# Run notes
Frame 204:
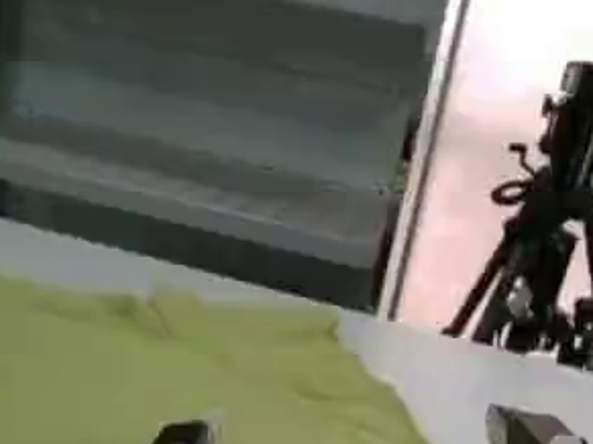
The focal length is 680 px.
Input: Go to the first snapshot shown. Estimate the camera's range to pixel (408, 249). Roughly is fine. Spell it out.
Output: One hundred forty-four centimetres
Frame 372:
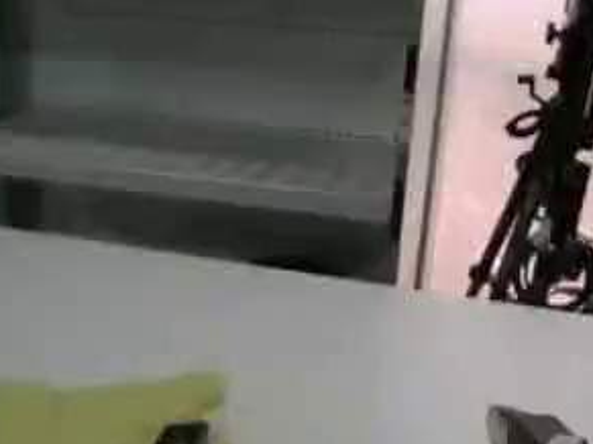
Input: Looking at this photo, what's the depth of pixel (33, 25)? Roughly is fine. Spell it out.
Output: One hundred fifty-five centimetres
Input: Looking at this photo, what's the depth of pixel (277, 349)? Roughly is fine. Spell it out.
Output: Fifty centimetres
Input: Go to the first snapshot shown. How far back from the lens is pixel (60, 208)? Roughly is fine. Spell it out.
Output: One hundred fifty-two centimetres
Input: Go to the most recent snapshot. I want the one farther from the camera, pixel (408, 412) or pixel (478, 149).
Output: Pixel (478, 149)
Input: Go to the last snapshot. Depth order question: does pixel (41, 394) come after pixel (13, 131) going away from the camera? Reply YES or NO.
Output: NO
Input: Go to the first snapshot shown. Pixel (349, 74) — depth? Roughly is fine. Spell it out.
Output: One hundred thirty-five centimetres
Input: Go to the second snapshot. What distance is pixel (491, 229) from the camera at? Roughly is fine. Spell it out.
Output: One hundred forty-nine centimetres
